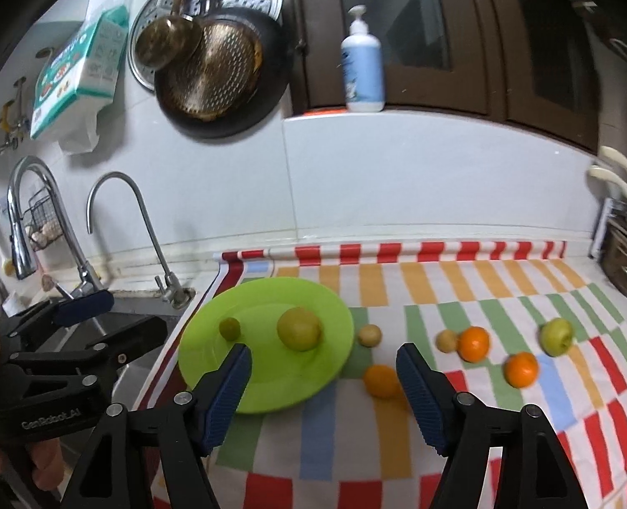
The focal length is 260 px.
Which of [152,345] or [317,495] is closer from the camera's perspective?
[152,345]

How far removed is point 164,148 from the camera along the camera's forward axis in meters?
0.38

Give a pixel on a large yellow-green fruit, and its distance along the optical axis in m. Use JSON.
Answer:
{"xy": [299, 328], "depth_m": 0.264}

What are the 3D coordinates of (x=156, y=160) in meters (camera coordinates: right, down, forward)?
(-0.290, -0.180, 0.390)

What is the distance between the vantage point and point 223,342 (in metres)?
0.30

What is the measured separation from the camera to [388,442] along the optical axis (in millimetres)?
176

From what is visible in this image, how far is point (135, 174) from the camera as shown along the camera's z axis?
0.41m

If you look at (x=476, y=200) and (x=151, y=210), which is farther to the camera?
(x=151, y=210)

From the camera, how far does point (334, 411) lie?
21.3cm

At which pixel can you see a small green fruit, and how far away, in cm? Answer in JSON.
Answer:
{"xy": [229, 328], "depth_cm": 29.9}

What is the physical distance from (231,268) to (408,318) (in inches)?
12.81

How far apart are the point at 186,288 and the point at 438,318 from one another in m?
0.43

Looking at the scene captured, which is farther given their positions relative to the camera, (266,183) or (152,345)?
(266,183)

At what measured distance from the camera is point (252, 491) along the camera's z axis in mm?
144

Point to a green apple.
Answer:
(556, 336)

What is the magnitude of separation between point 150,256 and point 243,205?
259 millimetres

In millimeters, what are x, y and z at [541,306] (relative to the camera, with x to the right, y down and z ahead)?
(358, 72, 279)

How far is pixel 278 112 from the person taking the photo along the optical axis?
1.136 ft

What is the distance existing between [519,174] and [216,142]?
529 mm

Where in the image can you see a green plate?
(245,390)

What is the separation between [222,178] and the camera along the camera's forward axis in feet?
1.33
